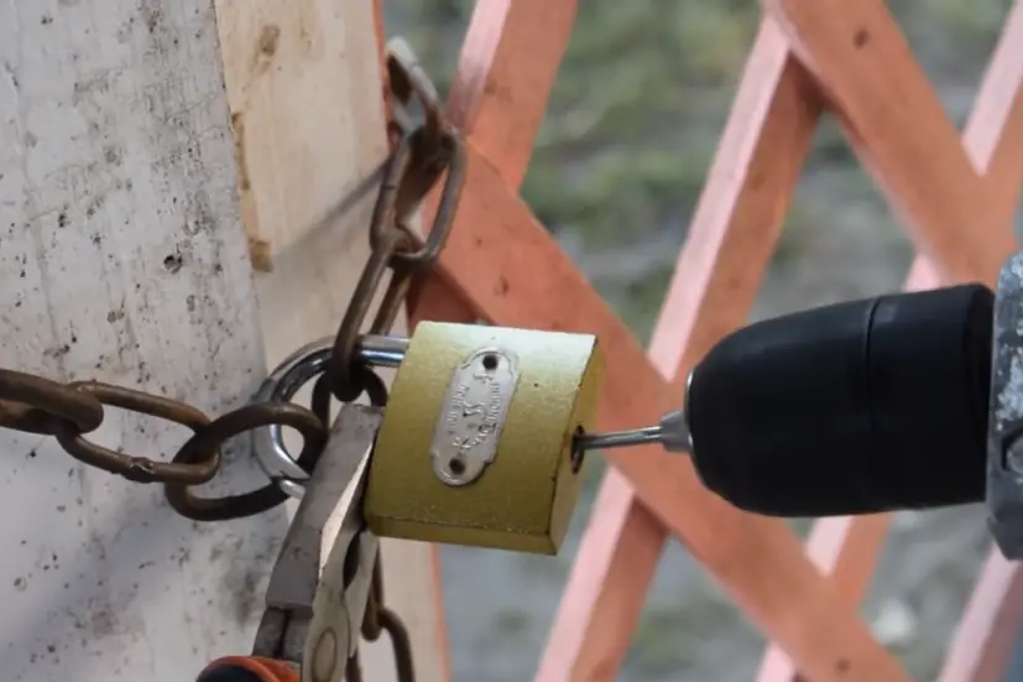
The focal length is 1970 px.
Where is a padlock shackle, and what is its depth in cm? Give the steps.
Pixel: (298, 380)
Edge pixels: (257, 462), (364, 334)
Apparent span = sqrt((364 - 257)**2 + (462 - 334)**2) = 167 px
Physical span ~ 3.8 cm
Distance from the camera = focal length * physical span / apparent span = 1970 * 3.8 / 167 = 44.8 cm
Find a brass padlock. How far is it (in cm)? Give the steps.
Pixel: (483, 436)
Edge pixels: (405, 537), (564, 334)
Apparent span = sqrt((564 - 405)**2 + (537 - 334)**2) = 258 px
Physical span ~ 5.6 cm
Distance from the camera = focal length * physical span / apparent span = 1970 * 5.6 / 258 = 42.8 cm
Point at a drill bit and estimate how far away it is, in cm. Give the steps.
Pixel: (640, 436)
Edge pixels: (574, 443), (687, 431)
Apparent span = sqrt((687 - 574)**2 + (443 - 431)**2) = 114 px
Physical span ~ 2.5 cm
Distance from the camera = focal length * physical span / apparent span = 1970 * 2.5 / 114 = 43.2 cm
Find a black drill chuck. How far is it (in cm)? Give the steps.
Pixel: (849, 406)
Edge pixels: (689, 443), (988, 375)
Apparent span = sqrt((988 - 689)**2 + (443 - 375)**2) = 307 px
Physical span ~ 6.1 cm
Distance from the camera = focal length * physical span / apparent span = 1970 * 6.1 / 307 = 39.1 cm
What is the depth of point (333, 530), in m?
0.42
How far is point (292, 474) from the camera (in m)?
0.45
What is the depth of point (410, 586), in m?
0.59
